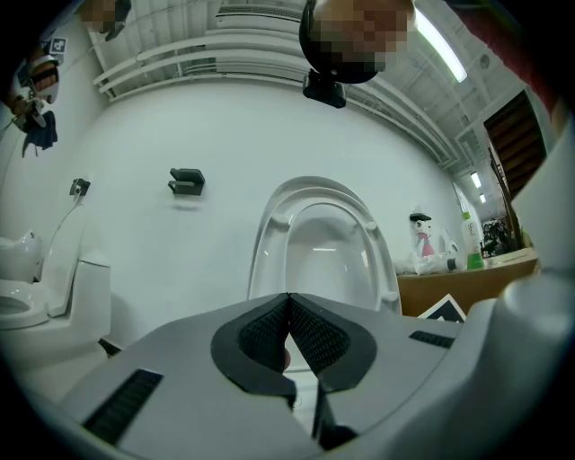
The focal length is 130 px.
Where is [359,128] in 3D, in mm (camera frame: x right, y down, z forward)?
(838, -1157, 1268)

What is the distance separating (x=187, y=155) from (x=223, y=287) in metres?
0.844

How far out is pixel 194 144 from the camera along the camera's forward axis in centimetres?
73.4

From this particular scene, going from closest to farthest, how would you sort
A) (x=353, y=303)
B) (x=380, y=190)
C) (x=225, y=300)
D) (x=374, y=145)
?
(x=353, y=303) < (x=225, y=300) < (x=380, y=190) < (x=374, y=145)

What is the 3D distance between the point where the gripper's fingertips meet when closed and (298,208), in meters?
0.264

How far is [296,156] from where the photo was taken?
874 millimetres

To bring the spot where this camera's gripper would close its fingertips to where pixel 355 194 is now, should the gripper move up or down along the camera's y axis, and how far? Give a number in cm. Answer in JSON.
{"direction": "up", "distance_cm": 17.1}

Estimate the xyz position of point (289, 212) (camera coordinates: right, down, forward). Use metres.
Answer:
(0.003, -0.037, 0.343)

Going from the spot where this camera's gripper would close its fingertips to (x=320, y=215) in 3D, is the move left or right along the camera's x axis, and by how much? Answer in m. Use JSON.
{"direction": "right", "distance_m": 0.095}

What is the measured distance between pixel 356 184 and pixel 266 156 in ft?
2.250

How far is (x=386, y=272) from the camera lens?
32.7 centimetres

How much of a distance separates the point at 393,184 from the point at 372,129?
898mm

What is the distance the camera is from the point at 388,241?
86.3cm

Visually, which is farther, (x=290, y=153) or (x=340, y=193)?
(x=290, y=153)

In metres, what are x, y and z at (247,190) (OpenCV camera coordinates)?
(-0.229, -0.207, 0.721)

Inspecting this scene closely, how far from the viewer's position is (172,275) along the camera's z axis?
1.683 ft

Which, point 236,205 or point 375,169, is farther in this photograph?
point 375,169

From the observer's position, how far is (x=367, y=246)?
0.383 metres

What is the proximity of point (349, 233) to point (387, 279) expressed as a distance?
0.182 m

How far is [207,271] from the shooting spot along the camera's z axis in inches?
22.09

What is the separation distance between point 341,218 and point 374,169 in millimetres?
1024

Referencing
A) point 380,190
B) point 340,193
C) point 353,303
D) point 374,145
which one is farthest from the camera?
point 374,145

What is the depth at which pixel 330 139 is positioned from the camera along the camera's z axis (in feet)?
3.393

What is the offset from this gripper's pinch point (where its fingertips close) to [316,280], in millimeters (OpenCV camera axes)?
(68, 91, 233)

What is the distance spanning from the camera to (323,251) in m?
0.380

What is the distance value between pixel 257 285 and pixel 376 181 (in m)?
1.252

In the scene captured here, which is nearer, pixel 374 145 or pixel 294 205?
pixel 294 205
